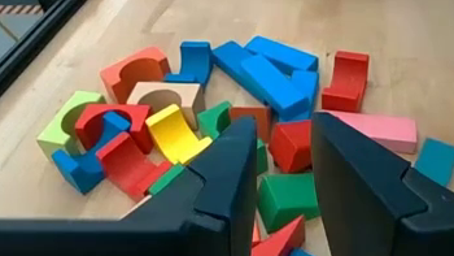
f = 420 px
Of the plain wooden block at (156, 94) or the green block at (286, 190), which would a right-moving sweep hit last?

The green block.

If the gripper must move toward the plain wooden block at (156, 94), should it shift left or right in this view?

Left.

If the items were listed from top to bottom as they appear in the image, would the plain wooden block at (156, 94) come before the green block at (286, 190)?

Yes.

